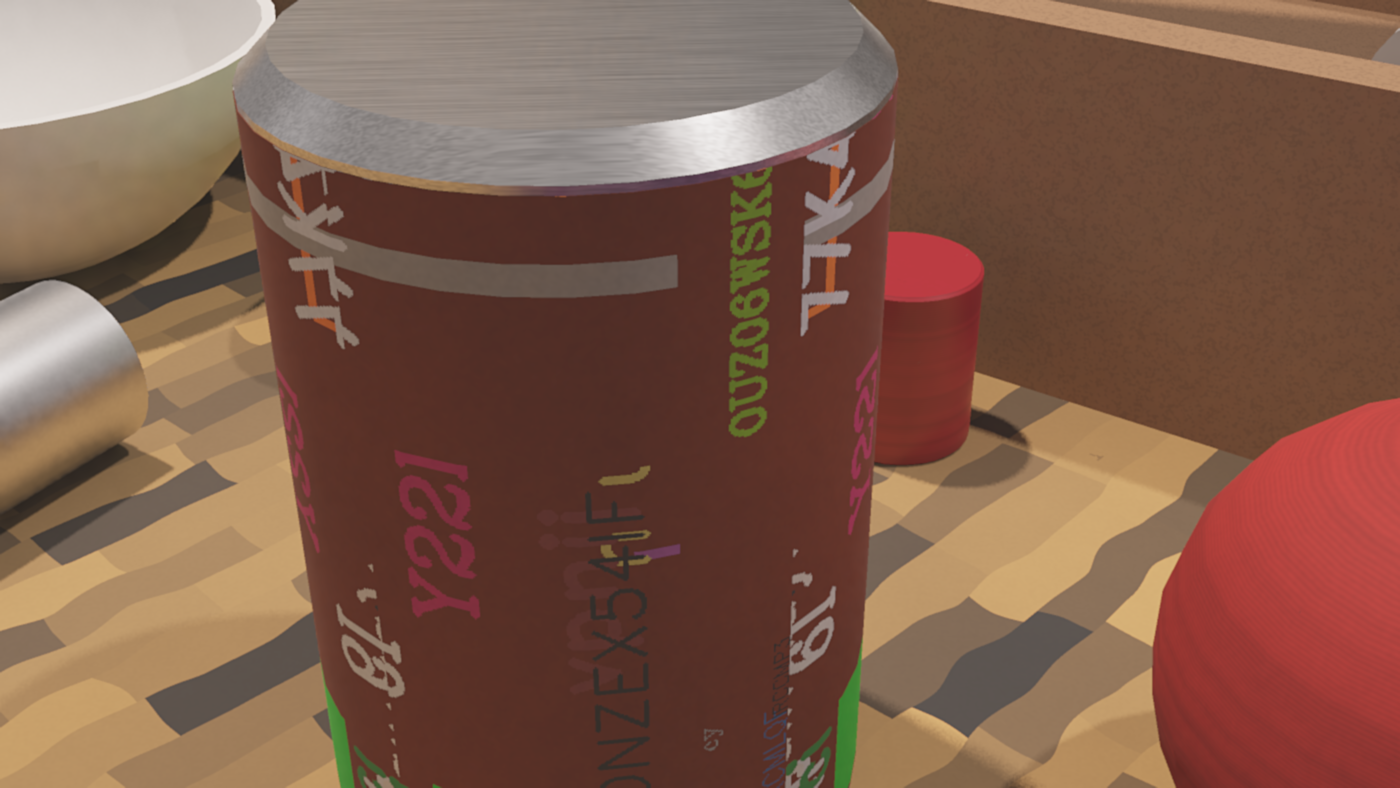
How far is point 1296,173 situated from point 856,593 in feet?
0.416

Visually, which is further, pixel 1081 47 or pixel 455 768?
pixel 1081 47

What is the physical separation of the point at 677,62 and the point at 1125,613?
0.140 m

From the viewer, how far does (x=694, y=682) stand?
18.6cm

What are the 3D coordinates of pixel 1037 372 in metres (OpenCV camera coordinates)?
(0.068, -0.004, 0.327)

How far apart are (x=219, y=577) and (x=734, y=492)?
0.436ft

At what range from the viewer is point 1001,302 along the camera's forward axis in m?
0.325

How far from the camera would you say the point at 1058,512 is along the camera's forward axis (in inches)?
11.48

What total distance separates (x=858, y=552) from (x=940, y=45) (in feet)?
0.456

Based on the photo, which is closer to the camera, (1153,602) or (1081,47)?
(1153,602)

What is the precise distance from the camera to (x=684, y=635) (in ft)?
0.597

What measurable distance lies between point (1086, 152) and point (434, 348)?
6.82 inches

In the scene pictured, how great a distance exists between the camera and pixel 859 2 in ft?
1.033

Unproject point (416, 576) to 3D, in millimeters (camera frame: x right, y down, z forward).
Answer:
(-31, 20, 180)

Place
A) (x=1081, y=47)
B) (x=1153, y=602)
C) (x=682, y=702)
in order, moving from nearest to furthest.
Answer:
(x=682, y=702) → (x=1153, y=602) → (x=1081, y=47)

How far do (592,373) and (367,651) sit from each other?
53mm

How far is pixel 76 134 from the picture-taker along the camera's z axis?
1.076 feet

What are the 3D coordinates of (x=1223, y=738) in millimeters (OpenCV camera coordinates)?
(60, 39, 185)

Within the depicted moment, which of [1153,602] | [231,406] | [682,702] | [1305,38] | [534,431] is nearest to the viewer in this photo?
[534,431]

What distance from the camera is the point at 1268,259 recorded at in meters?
0.288

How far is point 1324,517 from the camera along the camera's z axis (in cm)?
18.3

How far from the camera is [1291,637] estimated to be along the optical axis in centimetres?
17.9
